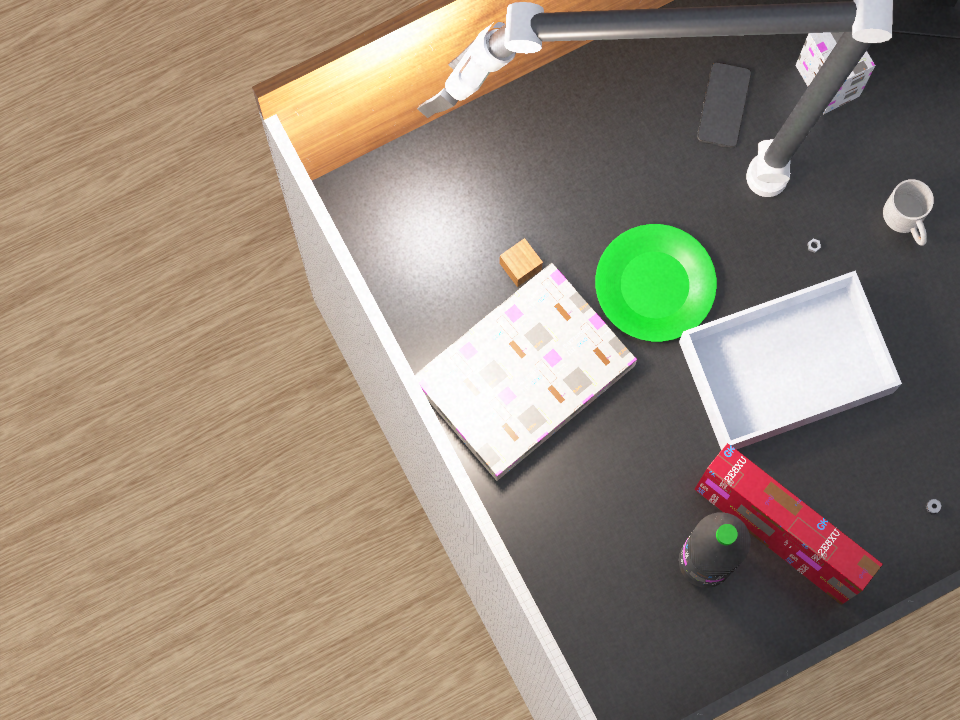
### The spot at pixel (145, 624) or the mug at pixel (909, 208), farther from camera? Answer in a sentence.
Of the spot at pixel (145, 624) and the mug at pixel (909, 208), the one farther from the camera is the spot at pixel (145, 624).

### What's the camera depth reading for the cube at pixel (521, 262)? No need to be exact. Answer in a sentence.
From the viewpoint of this photo, the cube at pixel (521, 262) is 3.6 metres away.

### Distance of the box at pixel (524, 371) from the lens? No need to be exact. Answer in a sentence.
The box at pixel (524, 371) appears at a camera distance of 3.6 metres.

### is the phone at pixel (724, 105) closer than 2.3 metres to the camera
no

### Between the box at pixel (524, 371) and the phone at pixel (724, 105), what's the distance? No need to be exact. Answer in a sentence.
The box at pixel (524, 371) and the phone at pixel (724, 105) are 0.6 metres apart.

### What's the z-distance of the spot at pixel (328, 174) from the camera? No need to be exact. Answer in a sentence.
By my estimate, the spot at pixel (328, 174) is 3.7 metres from the camera.

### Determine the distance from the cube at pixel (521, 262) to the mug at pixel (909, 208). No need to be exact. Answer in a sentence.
The direct distance between the cube at pixel (521, 262) and the mug at pixel (909, 208) works out to 0.7 metres.

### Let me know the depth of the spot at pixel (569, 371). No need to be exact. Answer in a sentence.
Seen from the camera, the spot at pixel (569, 371) lies at a depth of 3.6 metres.

